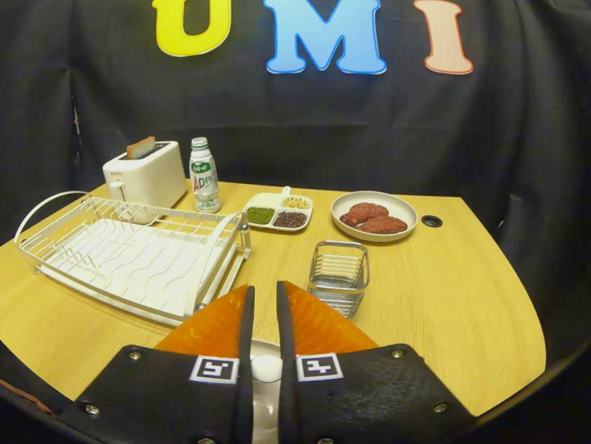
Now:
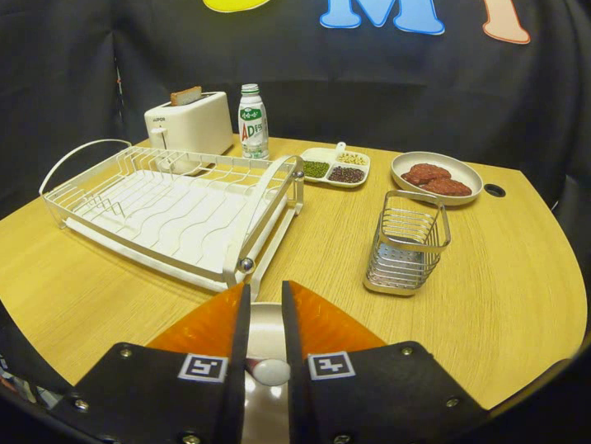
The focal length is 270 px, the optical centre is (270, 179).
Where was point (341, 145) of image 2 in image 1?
[286, 189]
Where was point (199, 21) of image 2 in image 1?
[154, 64]
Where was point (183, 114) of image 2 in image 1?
[138, 169]
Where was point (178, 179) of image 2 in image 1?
[139, 230]
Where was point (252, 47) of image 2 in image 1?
[202, 93]
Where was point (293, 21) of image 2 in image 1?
[242, 66]
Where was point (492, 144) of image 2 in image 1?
[431, 175]
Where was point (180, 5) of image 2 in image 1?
[136, 45]
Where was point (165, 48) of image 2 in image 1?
[120, 90]
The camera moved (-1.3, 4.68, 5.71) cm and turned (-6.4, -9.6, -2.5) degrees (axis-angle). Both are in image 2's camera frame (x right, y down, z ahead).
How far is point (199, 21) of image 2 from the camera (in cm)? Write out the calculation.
Match in image 1: (154, 64)
Lens distortion: too large to triangulate
Depth ≈ 71.4 cm
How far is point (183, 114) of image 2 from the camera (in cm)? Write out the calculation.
Match in image 1: (138, 169)
Lens distortion: too large to triangulate
Depth ≈ 49.2 cm
